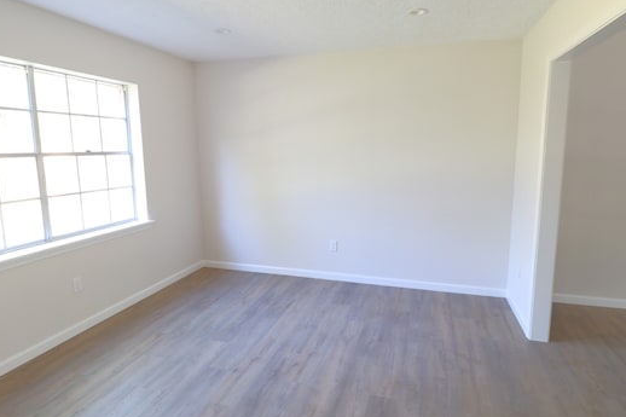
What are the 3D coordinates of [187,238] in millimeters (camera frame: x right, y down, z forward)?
(-1517, 367, 4458)

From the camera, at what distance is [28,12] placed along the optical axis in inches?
101

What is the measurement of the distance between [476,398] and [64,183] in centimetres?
346

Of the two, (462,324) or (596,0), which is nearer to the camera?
(596,0)

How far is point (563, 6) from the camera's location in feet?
7.82

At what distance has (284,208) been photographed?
4328 mm

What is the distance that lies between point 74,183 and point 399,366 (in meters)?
3.02

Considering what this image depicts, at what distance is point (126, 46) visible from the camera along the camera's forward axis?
339 centimetres

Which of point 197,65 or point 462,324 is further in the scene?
point 197,65

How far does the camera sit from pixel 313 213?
13.9 feet

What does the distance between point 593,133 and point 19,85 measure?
15.5ft

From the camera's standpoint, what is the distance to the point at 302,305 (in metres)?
3.62

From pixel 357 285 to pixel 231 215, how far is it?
1759mm

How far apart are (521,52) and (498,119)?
0.62 m

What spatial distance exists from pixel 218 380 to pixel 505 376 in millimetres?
1931

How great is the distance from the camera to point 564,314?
10.9 ft

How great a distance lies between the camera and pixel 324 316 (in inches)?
133

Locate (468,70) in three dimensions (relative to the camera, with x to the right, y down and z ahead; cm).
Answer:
(151, -134, 353)

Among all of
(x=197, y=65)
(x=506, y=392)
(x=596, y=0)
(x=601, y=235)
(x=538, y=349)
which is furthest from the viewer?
(x=197, y=65)

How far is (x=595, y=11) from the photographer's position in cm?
194

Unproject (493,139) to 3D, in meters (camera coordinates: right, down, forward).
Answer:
(1.77, -0.67, 3.56)

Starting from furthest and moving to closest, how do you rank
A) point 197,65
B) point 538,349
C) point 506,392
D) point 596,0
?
1. point 197,65
2. point 538,349
3. point 506,392
4. point 596,0

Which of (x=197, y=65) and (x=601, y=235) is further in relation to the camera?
(x=197, y=65)
